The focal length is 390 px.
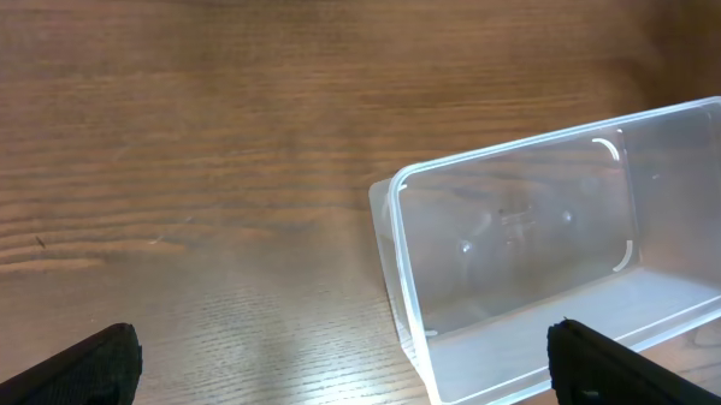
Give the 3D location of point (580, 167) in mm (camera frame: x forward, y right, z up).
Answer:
(410, 232, 37)

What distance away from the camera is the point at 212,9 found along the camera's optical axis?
31.5cm

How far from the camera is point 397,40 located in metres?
0.36

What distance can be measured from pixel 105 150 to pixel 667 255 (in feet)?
1.81

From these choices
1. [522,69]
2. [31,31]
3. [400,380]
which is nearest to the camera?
[31,31]

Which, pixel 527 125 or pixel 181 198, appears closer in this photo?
pixel 181 198

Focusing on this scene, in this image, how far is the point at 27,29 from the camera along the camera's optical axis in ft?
0.93

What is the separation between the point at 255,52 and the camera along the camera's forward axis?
0.33 m

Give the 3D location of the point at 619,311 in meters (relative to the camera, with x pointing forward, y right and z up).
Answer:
(0.390, 0.260, -0.110)

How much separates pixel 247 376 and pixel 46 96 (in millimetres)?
269

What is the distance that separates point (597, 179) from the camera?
1.366 feet

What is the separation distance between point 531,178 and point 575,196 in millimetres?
59

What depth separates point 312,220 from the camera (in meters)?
0.34

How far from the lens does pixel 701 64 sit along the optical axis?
448 mm

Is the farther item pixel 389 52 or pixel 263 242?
pixel 389 52

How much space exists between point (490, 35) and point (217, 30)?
252mm

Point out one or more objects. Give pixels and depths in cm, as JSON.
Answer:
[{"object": "container", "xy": [538, 245], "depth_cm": 40.0}]

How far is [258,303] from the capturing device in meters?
0.33
